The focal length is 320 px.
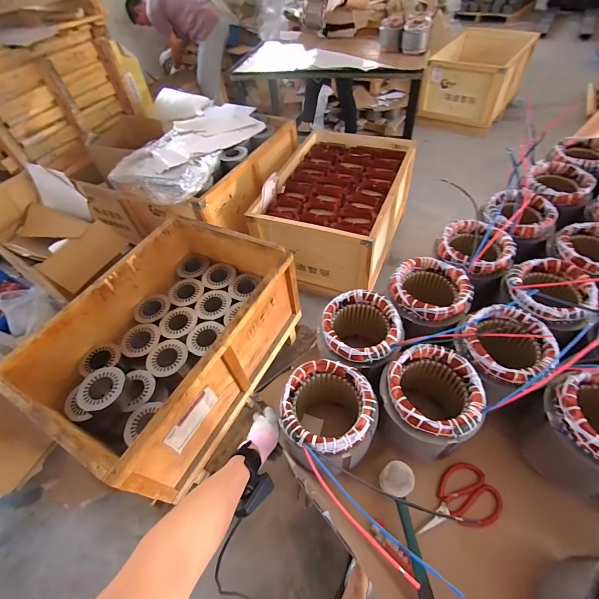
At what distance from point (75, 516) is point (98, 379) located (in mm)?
592

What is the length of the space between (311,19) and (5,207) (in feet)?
6.21

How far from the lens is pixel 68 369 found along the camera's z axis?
112.1 centimetres

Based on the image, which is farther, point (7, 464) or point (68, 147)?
point (68, 147)

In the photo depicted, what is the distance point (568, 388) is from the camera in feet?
1.55

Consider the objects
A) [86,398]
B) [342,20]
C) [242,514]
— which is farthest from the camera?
[342,20]

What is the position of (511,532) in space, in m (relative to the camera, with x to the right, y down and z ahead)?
(0.348, 0.383, 0.532)

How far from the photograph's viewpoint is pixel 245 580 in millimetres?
1064

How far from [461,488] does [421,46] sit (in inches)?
75.44

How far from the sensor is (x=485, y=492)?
0.53 metres

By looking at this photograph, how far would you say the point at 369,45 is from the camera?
1987mm

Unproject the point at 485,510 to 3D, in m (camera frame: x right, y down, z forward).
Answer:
(0.293, 0.332, 0.510)

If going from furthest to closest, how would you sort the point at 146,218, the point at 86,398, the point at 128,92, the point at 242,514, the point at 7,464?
1. the point at 128,92
2. the point at 146,218
3. the point at 7,464
4. the point at 86,398
5. the point at 242,514

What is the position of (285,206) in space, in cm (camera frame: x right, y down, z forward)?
(-6.8, -45.7, 159.0)

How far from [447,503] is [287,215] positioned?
1280 mm

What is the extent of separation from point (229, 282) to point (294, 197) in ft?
1.86

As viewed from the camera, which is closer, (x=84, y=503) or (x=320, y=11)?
(x=84, y=503)

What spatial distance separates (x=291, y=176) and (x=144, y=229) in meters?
0.83

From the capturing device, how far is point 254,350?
1.23 metres

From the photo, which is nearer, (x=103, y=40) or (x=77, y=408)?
(x=77, y=408)

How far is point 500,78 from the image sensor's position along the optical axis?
6.880 feet

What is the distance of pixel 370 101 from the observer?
2.46m

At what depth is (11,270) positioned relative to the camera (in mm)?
1802
